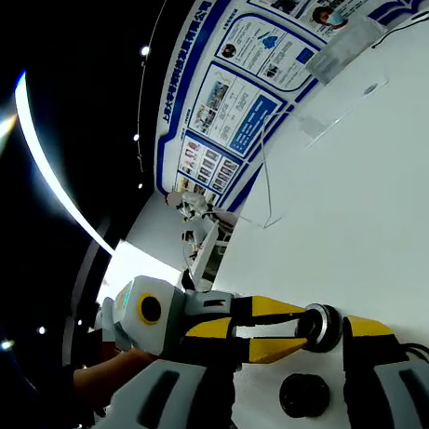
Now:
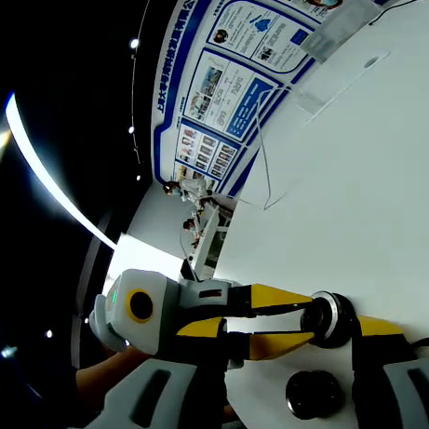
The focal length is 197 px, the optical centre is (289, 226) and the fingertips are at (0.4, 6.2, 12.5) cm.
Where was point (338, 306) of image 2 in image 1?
[327, 317]
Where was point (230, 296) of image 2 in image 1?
[232, 305]
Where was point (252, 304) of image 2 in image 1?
[253, 313]
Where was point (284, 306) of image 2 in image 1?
[281, 315]
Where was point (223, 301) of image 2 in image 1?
[226, 310]
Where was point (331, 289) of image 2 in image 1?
[323, 302]
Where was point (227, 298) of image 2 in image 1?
[230, 307]
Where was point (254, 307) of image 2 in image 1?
[254, 315]
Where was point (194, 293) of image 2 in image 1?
[198, 302]
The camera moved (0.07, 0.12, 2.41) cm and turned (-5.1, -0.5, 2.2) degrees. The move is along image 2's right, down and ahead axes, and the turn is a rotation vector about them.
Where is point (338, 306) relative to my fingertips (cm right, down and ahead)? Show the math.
In image 1: (327, 317)
Lens distortion: too large to triangulate
Estimated depth ≈ 12.2 cm
Right of the camera ≈ 3.3 cm
Down from the camera ≈ 5.4 cm
Offset = (right, down, depth) - fingertips = (3.3, 5.4, 12.2) - (0.4, 6.2, 12.5) = (2.9, -0.8, -0.3) cm
If I closed now, would that point be between the fingertips? maybe
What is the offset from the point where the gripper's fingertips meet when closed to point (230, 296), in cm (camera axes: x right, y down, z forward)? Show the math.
In image 1: (232, 305)
Lens distortion: too large to triangulate
Estimated depth ≈ 15.1 cm
Right of the camera ≈ -4.9 cm
Down from the camera ≈ 5.7 cm
Offset = (right, down, depth) - fingertips = (-4.9, 5.7, 15.1) - (0.4, 6.2, 12.5) = (-5.3, -0.5, 2.6) cm
If I closed now, would that point be between the fingertips? no
